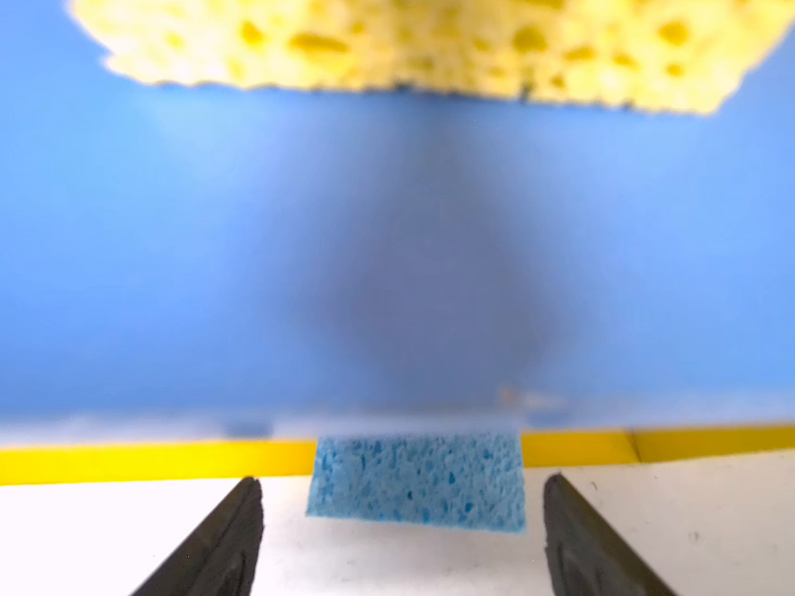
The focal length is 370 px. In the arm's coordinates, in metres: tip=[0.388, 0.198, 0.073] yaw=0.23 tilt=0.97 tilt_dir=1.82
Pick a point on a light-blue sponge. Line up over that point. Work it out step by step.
Light-blue sponge: at (417, 494)
Where the gripper would land: (406, 497)
Offset right in the image: about 0.004 m
Offset up in the image: about 0.000 m
Image right, in the arm's axes = (cos(yaw), sin(yaw)) = (cos(0.23), sin(0.23)) = (0.974, 0.228)
Image up, in the arm's axes = (-sin(yaw), cos(yaw)) = (-0.228, 0.974)
Move = offset right * image right + offset up * image up = 0.004 * (0.974, 0.228) + 0.000 * (-0.228, 0.974) = (0.004, 0.001) m
New position = tip + move = (0.388, 0.198) + (0.004, 0.001) = (0.392, 0.199) m
Length of the move = sqrt(0.004^2 + 0.001^2) = 0.004 m
Lined up to begin with (within 0.02 m)? 0.004 < 0.02, so yes
